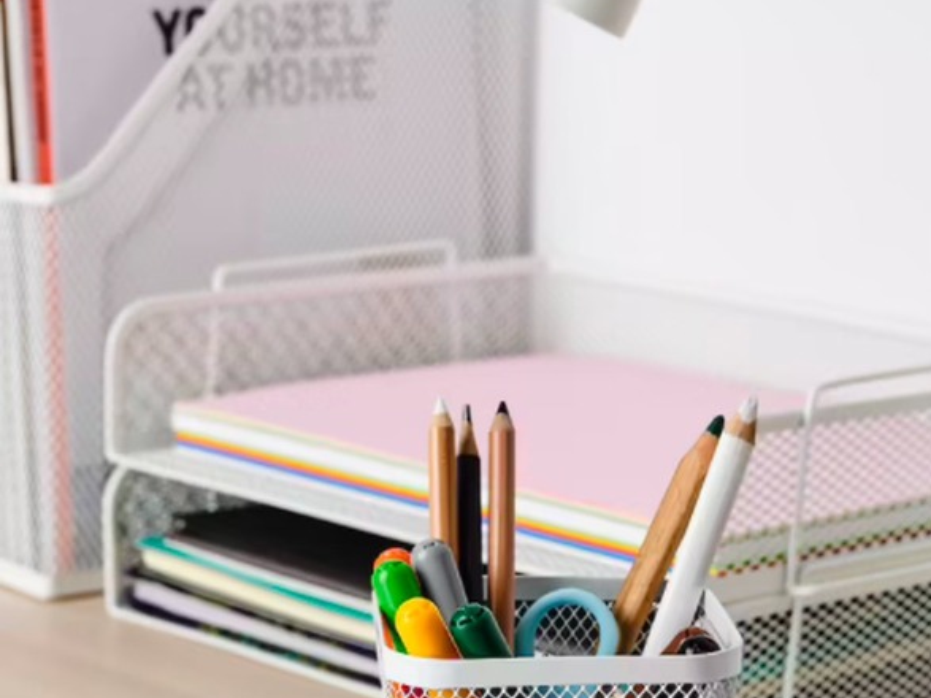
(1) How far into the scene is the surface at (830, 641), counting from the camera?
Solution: 131.8 centimetres.
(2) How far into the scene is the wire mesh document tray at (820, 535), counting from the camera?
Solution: 130.7 centimetres.
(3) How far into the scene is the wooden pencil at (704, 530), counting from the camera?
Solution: 105.5 centimetres.
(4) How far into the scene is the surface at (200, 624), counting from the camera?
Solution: 145.2 centimetres.
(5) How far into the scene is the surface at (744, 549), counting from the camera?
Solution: 128.3 centimetres.
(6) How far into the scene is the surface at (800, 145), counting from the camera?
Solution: 152.3 centimetres.
